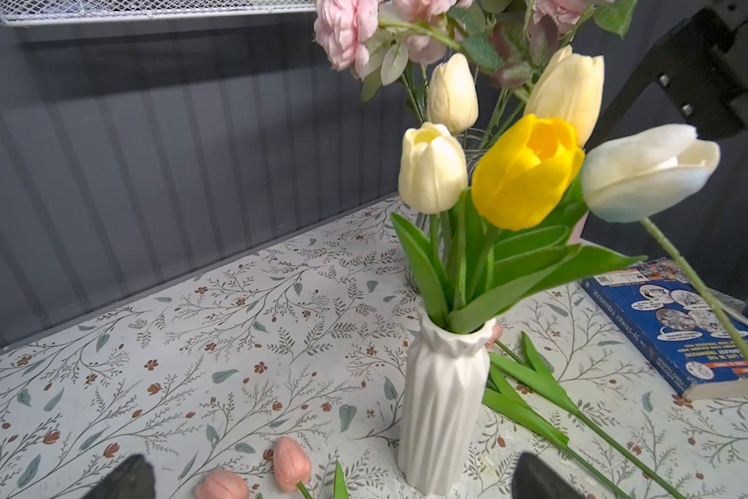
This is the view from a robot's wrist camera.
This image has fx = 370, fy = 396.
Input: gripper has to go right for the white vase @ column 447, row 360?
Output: yes
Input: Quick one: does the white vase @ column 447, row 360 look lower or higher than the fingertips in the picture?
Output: higher
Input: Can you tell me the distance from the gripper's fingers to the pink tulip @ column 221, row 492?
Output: 27.5 cm
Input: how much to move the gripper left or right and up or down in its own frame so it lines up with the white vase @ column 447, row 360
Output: 8.2 cm to the right / 8.4 cm down
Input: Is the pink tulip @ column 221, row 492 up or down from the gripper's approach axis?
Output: down
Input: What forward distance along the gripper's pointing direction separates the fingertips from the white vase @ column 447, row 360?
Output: 13.7 cm
